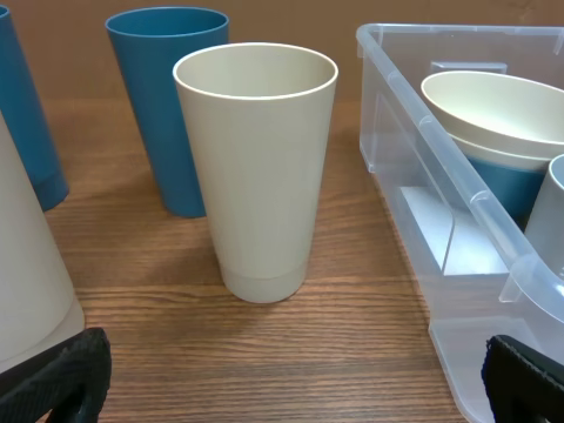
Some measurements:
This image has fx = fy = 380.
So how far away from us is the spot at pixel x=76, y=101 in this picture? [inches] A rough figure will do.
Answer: Roughly 23 in.
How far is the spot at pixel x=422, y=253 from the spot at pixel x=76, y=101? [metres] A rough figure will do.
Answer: Roughly 0.54 m.
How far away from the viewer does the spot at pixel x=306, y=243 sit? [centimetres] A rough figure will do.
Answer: Roughly 27 cm.
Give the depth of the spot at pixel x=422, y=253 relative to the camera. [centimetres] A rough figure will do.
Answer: Roughly 28 cm.
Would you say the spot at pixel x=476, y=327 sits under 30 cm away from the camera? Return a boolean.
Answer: True
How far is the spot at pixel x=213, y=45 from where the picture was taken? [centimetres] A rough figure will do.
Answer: Roughly 27 cm.
